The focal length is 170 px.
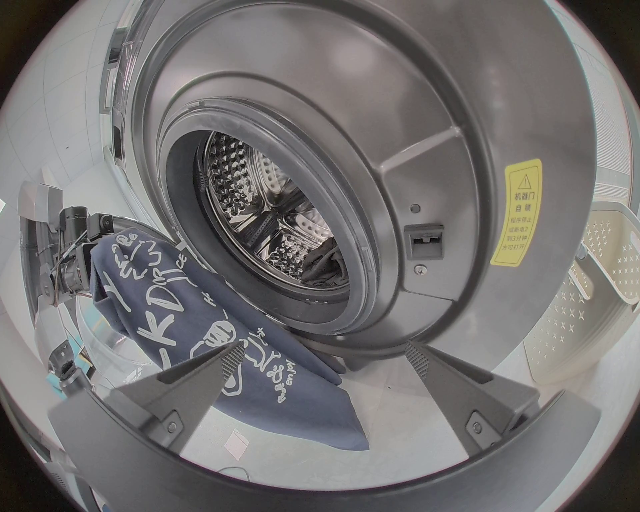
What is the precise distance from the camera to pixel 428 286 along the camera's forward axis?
0.108 metres

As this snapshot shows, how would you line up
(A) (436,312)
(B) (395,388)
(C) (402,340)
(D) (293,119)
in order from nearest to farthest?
(D) (293,119) < (A) (436,312) < (C) (402,340) < (B) (395,388)

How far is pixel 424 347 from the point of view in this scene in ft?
0.260

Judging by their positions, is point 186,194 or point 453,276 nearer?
point 453,276

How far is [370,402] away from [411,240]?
483mm

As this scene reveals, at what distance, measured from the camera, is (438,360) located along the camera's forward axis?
64 millimetres

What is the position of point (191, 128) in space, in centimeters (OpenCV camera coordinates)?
(-10.1, -9.9, 9.6)

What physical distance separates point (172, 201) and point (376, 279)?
0.928 feet

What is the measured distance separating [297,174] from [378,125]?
50 mm

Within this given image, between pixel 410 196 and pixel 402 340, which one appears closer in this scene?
pixel 410 196

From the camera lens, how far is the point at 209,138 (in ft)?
0.582

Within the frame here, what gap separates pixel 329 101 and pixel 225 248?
328 mm

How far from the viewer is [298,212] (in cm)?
53.1

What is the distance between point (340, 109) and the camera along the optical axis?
64 mm

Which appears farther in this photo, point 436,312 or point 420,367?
point 436,312

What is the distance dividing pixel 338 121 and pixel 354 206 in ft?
0.149

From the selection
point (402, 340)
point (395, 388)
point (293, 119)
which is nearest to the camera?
point (293, 119)

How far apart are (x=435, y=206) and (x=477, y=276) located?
0.050 metres

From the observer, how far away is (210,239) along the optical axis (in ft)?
0.954

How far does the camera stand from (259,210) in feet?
1.745

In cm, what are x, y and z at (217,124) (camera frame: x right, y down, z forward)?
(-6.8, -8.7, 8.7)

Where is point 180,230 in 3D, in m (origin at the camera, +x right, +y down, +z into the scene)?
(-0.239, -0.044, 0.245)

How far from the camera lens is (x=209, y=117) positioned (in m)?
0.085
